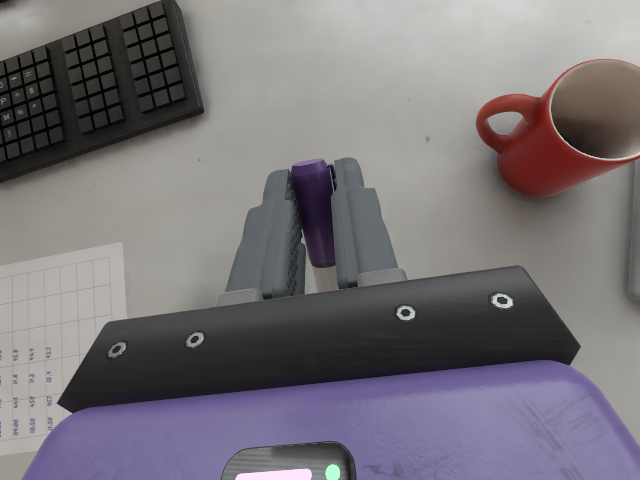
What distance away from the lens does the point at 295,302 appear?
6.9 cm

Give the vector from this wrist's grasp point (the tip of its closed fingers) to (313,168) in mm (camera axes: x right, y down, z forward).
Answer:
(-1, -7, -16)

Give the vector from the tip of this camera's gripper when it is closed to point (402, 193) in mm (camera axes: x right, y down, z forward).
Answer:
(87, -25, 178)

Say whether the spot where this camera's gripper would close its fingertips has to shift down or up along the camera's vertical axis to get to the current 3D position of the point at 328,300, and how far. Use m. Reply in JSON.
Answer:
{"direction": "down", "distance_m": 0.037}

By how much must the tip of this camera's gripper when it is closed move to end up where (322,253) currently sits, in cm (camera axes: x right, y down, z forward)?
(0.2, 3.0, -0.2)

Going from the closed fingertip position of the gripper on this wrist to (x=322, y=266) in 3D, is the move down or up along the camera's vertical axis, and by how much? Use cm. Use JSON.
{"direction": "down", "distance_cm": 3.7}

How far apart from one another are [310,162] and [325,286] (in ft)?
0.198

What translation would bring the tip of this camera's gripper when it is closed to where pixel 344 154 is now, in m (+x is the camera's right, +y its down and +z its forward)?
(0.028, -0.069, 0.193)

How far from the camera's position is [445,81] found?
1.121ft

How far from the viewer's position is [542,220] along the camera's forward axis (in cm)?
30.8

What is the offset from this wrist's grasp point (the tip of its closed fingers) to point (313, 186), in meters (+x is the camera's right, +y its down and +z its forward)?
(-0.002, 0.001, -0.014)

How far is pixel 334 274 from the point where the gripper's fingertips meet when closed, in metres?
0.042

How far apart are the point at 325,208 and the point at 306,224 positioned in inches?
0.47

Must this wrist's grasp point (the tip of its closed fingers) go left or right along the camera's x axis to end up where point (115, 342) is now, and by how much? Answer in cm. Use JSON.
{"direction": "left", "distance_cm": 4.4}

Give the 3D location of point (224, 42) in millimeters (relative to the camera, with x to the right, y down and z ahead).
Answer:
(-116, -241, 386)

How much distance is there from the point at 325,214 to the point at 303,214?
0.033ft

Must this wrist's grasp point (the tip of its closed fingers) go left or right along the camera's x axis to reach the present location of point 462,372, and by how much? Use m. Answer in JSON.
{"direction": "right", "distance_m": 0.024}

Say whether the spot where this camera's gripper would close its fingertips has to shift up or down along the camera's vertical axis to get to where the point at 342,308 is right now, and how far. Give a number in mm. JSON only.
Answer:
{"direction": "down", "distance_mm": 38}

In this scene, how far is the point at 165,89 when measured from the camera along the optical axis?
1.191ft

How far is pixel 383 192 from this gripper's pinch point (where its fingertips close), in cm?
19.5
